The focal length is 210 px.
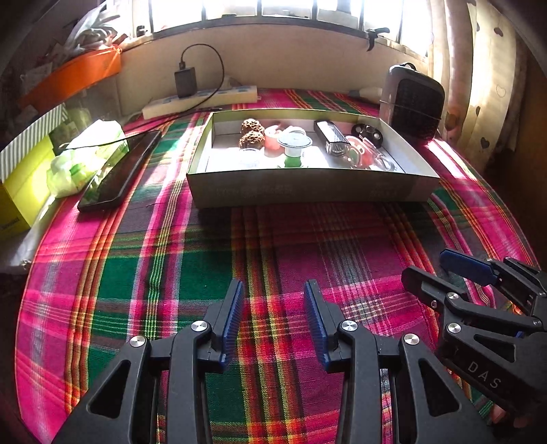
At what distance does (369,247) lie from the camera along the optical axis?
15.1cm

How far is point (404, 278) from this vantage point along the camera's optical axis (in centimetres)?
12.4

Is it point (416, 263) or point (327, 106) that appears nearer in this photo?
point (416, 263)

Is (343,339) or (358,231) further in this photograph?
(358,231)

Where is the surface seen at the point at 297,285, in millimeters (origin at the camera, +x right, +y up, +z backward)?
(16, -34, -132)

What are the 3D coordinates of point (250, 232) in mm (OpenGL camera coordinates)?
(-17, -1, -158)

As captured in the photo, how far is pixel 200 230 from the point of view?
158 millimetres

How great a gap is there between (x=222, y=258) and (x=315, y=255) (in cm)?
6.6

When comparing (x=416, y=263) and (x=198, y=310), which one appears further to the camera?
(x=416, y=263)

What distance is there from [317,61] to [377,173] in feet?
1.584

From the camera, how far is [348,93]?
1.478 ft

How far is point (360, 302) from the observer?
123 millimetres

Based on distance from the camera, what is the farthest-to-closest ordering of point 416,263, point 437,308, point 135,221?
1. point 135,221
2. point 416,263
3. point 437,308

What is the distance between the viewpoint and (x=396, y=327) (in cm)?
11.1

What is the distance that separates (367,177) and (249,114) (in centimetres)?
17.3

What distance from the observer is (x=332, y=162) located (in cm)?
22.1

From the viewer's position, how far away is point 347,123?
10.13 inches

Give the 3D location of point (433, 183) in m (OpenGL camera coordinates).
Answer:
(0.165, 0.050, -0.167)

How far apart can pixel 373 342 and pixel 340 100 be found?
0.528 meters

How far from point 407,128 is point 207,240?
0.346 meters

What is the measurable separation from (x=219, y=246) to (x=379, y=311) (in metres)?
0.120

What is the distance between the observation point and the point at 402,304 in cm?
12.1

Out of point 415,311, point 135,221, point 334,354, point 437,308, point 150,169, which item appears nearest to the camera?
point 334,354
